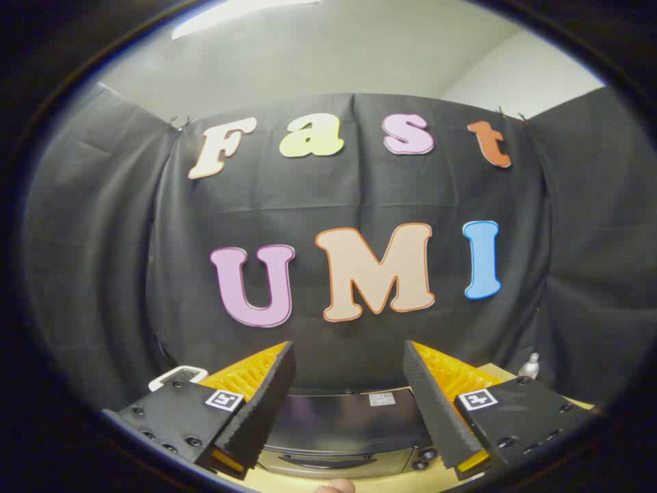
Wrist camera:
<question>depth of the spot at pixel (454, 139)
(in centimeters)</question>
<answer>66.6 centimeters from the camera.</answer>
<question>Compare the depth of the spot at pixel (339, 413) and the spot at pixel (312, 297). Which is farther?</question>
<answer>I'd go with the spot at pixel (312, 297).</answer>
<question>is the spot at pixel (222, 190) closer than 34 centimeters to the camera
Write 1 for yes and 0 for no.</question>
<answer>0</answer>
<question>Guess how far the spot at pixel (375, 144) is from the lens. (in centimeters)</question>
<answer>About 67.2 centimeters.</answer>
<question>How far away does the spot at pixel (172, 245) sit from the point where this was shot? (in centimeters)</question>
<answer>It's roughly 67.6 centimeters from the lens.</answer>
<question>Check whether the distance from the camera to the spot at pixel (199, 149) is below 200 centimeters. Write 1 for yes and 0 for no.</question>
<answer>1</answer>
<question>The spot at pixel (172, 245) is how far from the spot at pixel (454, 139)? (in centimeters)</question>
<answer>About 113.9 centimeters.</answer>
